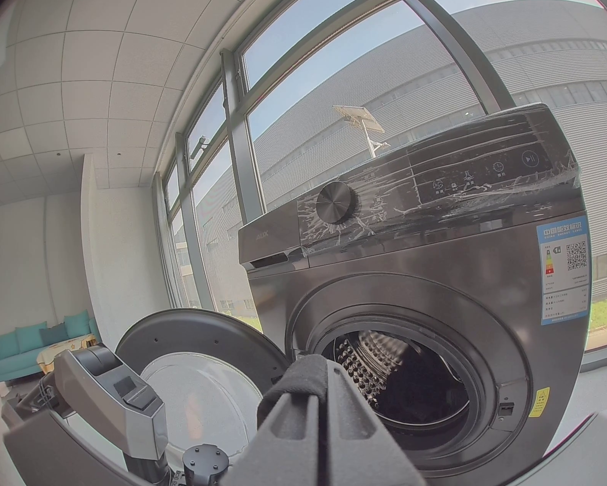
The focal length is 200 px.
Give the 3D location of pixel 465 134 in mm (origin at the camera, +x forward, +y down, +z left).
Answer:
(158, -120, -170)

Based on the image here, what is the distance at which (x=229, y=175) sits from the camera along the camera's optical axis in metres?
1.80

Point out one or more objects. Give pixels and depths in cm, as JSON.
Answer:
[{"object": "drum", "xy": [401, 377], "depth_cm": 44.7}]

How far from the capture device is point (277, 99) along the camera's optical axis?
1.32 metres

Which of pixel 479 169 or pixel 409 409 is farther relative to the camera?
pixel 409 409

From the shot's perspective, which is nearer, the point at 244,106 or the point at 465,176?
the point at 465,176

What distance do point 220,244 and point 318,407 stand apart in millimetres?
2106

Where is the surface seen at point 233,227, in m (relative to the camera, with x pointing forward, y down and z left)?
(1.776, -0.144, 0.644)

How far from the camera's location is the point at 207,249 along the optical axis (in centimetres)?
223.2

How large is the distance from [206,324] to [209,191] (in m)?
2.12

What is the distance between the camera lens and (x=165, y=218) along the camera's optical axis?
3196mm

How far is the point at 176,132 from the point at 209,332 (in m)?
3.36

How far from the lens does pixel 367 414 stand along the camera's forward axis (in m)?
0.05

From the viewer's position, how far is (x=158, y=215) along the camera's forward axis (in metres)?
3.13

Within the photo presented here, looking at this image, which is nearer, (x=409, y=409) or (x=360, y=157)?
(x=409, y=409)

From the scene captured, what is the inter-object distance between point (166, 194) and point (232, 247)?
272.0 cm

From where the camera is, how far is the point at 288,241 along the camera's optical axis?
33.6 cm

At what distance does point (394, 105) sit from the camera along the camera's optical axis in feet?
2.63
